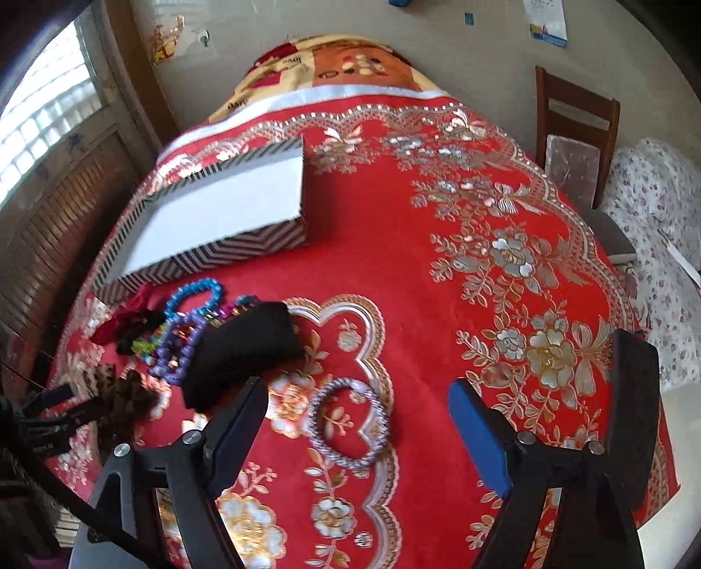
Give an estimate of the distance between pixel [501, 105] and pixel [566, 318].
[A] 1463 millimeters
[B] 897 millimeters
B
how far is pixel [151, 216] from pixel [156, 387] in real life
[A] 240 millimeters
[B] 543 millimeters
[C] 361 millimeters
C
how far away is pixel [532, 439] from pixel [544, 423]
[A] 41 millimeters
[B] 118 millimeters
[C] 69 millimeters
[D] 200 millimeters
B
